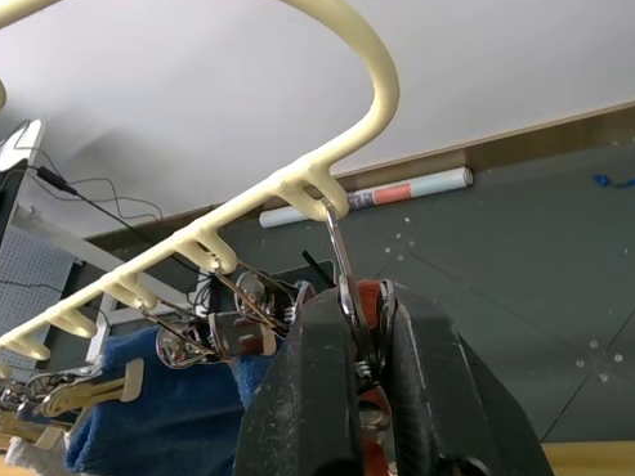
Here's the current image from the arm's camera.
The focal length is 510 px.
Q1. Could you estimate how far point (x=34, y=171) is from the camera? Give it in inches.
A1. Point (x=34, y=171) sits about 40.3 inches away.

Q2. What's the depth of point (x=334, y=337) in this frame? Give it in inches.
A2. 3.0 inches.

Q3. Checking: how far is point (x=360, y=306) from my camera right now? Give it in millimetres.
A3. It's about 94 millimetres away.

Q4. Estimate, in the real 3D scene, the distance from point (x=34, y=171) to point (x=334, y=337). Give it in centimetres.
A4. Around 112.3 centimetres, point to point.

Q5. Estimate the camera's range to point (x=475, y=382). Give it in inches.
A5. It's 2.7 inches away.

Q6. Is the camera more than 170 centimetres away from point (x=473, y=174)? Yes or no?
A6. No

